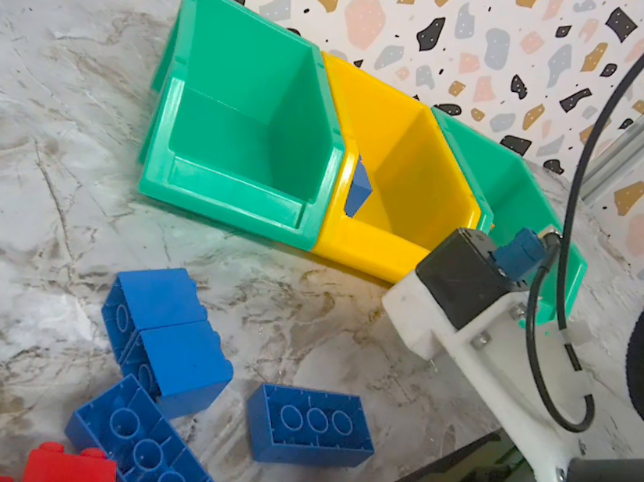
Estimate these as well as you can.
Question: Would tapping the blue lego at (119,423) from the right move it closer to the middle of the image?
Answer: No.

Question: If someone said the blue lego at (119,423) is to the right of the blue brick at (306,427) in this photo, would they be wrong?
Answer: Yes.

